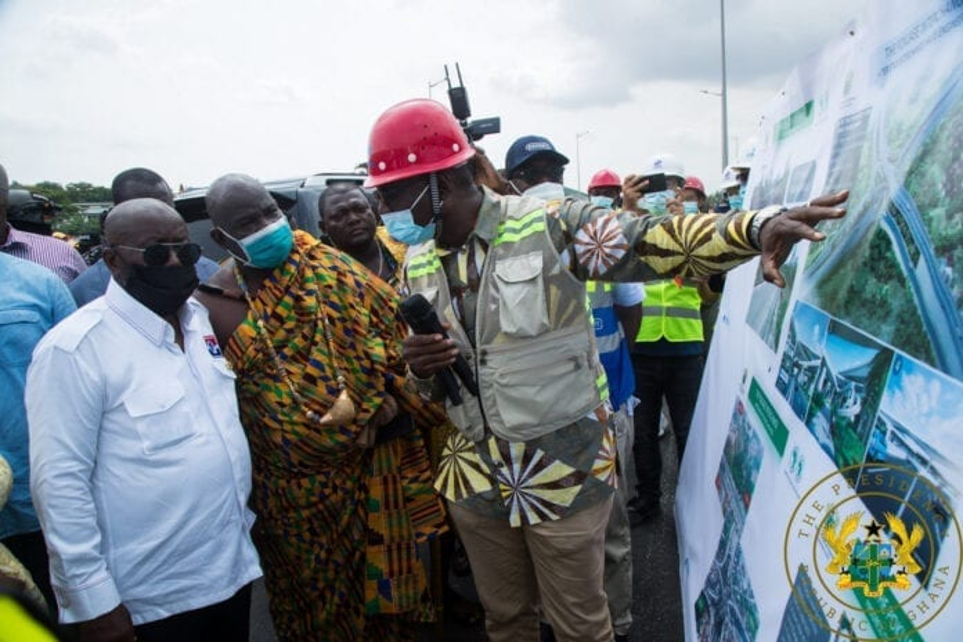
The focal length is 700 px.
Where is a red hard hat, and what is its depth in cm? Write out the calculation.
Pixel: (414, 141)
Edge pixels: (368, 158), (460, 126)
Size in the image = sqrt((460 - 368)^2 + (158 - 126)^2) = 97 px
Actual size: about 20.7 cm
Distance from the camera = focal length * actual size / size in the image = 700 * 20.7 / 97 = 149.4 cm
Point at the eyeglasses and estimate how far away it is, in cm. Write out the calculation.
Pixel: (165, 252)
Edge pixels: (111, 246), (199, 255)
Size in the image = sqrt((199 - 111)^2 + (255 - 246)^2) = 88 px
Actual size: about 18.5 cm
Distance from the camera = focal length * actual size / size in the image = 700 * 18.5 / 88 = 147.2 cm
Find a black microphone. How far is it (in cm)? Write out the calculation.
Pixel: (433, 327)
Edge pixels: (410, 296), (476, 396)
Size in the image = sqrt((476 - 410)^2 + (396 - 296)^2) = 120 px
Actual size: about 24.0 cm
Distance from the camera = focal length * actual size / size in the image = 700 * 24.0 / 120 = 140.0 cm
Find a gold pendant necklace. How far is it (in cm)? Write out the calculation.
Pixel: (342, 400)
Edge pixels: (235, 263), (345, 425)
Size in the image = sqrt((345 - 235)^2 + (425 - 263)^2) = 196 px
Actual size: about 47.4 cm
Distance from the camera = focal length * actual size / size in the image = 700 * 47.4 / 196 = 169.3 cm
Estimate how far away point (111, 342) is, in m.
1.391
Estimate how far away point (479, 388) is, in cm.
150.5
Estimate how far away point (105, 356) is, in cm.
137.5
